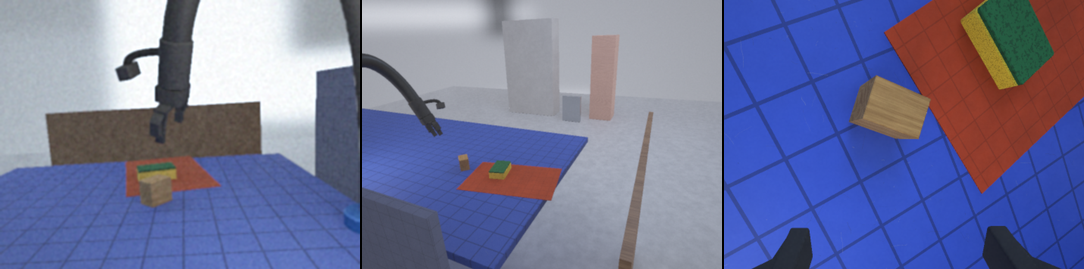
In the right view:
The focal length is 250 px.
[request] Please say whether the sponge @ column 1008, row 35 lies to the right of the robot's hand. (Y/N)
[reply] Y
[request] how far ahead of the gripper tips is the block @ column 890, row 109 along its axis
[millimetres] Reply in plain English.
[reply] For the fingertips to be even with the block @ column 890, row 109, the arm must advance 126 millimetres.
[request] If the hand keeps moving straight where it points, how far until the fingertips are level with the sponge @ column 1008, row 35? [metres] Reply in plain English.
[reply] In the pointing direction, the distance still to close between the jaws and the sponge @ column 1008, row 35 is 0.208 metres.
